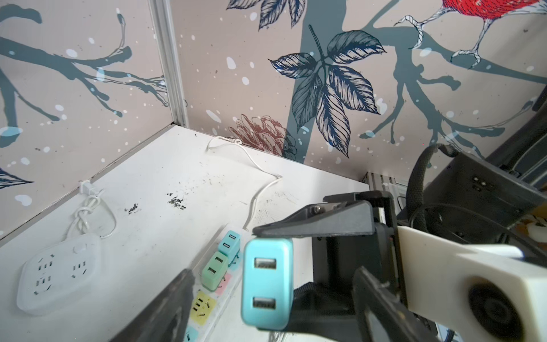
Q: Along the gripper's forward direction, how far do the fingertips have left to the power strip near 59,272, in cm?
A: 14.6 centimeters
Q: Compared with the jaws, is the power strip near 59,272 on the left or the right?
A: Left
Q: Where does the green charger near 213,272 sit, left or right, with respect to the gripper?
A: Left
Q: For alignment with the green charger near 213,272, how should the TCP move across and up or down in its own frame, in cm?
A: 8.8 centimeters to the left, 18.3 centimeters down
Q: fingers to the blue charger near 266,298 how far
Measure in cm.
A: 2.1 centimeters
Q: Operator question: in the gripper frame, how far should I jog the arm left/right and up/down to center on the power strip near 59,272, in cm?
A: 33.7 centimeters to the left, 19.1 centimeters down
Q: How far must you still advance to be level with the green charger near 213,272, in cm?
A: 13.8 centimeters
